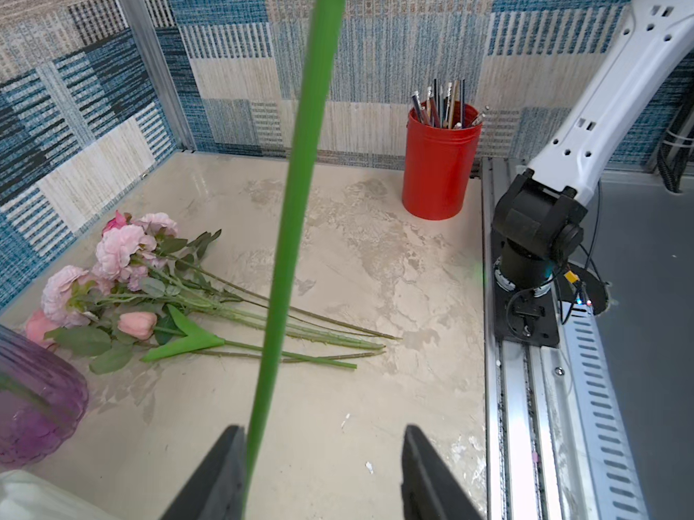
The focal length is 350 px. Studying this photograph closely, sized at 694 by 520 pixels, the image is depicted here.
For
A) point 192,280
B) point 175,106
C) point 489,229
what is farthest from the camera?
point 175,106

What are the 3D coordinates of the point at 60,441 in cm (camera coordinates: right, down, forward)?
(-32.1, 18.9, 37.6)

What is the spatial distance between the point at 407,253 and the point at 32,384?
1.599 ft

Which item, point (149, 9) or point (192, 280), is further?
point (149, 9)

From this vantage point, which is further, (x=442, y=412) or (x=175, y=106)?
(x=175, y=106)

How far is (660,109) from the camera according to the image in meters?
0.60

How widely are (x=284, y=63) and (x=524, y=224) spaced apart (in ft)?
1.82

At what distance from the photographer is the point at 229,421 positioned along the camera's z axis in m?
0.40

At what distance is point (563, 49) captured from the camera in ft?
1.88

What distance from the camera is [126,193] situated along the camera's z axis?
748 mm

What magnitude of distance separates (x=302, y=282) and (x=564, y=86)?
0.54m

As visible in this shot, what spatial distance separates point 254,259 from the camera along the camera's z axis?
0.57m

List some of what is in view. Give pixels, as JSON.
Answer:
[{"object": "stem", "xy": [302, 161]}]

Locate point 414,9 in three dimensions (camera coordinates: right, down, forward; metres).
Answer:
(0.111, -0.395, 0.578)

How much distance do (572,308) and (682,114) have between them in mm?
389

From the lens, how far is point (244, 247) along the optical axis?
0.59 meters

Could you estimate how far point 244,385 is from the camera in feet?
1.39

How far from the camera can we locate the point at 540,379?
415 mm
